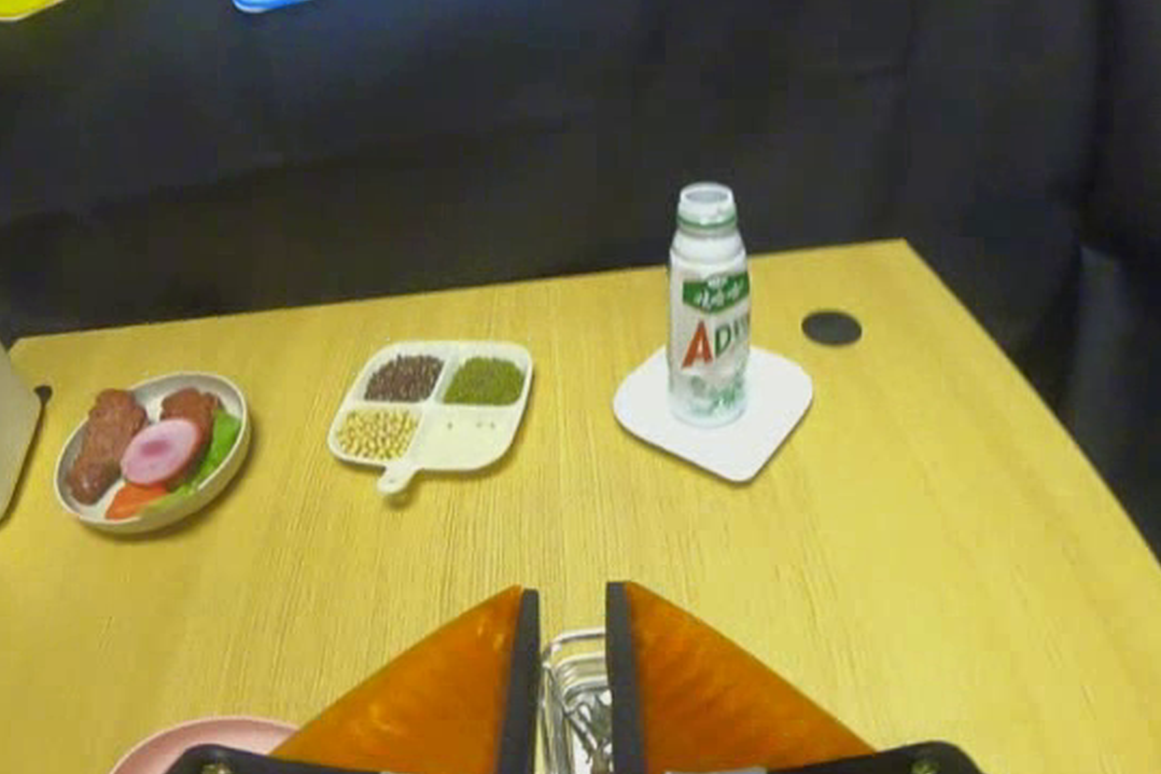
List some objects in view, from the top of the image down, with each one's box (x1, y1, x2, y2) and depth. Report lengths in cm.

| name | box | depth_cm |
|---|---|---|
| white bottle | [666, 183, 752, 427] | 48.3 |
| white divided plate | [327, 341, 534, 496] | 53.2 |
| white divided plate | [614, 347, 814, 483] | 53.7 |
| bowl of food | [52, 371, 252, 535] | 50.5 |

